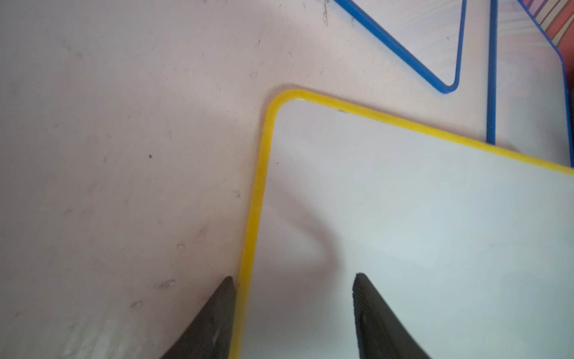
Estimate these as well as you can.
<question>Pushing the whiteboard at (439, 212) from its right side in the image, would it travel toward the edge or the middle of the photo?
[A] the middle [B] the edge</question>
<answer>[A] the middle</answer>
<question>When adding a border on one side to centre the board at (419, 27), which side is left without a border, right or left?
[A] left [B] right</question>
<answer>[A] left</answer>
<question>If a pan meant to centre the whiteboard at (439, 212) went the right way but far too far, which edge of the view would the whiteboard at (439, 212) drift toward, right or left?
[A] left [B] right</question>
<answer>[A] left</answer>
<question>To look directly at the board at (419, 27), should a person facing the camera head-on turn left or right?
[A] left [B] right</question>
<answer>[A] left</answer>
